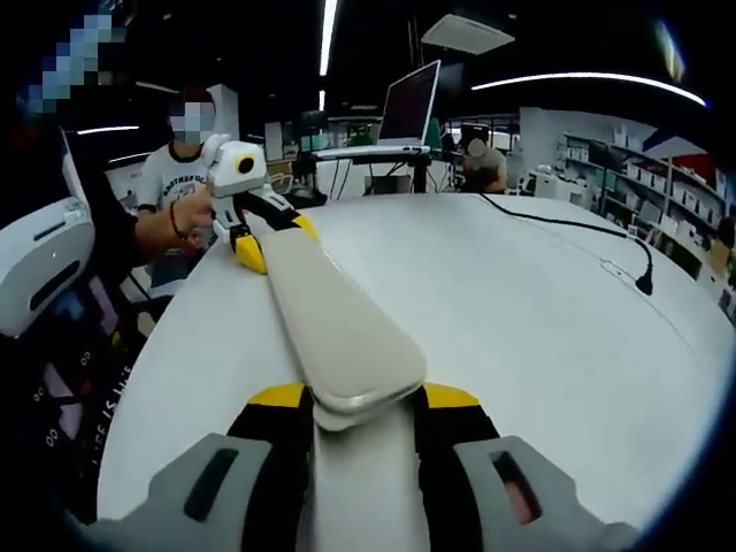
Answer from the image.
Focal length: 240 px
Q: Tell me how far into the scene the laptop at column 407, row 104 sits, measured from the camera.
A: In camera coordinates, the laptop at column 407, row 104 has a depth of 56.0 cm.
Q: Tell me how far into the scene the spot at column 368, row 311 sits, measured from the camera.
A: In camera coordinates, the spot at column 368, row 311 has a depth of 14.2 cm.
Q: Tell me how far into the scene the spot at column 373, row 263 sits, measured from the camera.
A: In camera coordinates, the spot at column 373, row 263 has a depth of 25.5 cm.
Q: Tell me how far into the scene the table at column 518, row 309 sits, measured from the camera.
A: In camera coordinates, the table at column 518, row 309 has a depth of 17.6 cm.
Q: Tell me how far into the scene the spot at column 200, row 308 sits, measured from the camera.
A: In camera coordinates, the spot at column 200, row 308 has a depth of 18.9 cm.
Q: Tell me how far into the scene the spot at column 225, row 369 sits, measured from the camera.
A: In camera coordinates, the spot at column 225, row 369 has a depth of 13.2 cm.
